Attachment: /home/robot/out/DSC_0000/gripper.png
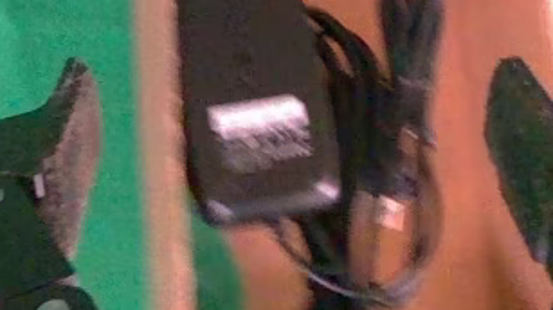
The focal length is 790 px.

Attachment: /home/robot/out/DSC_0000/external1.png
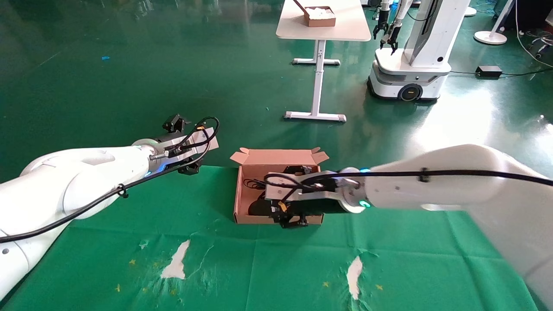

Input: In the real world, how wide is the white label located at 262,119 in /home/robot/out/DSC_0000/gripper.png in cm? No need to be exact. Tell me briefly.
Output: The white label located at 262,119 in /home/robot/out/DSC_0000/gripper.png is roughly 3 centimeters across.
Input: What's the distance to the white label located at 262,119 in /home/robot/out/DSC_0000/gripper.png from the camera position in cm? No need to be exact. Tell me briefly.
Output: In camera coordinates, the white label located at 262,119 in /home/robot/out/DSC_0000/gripper.png has a depth of 31 centimeters.
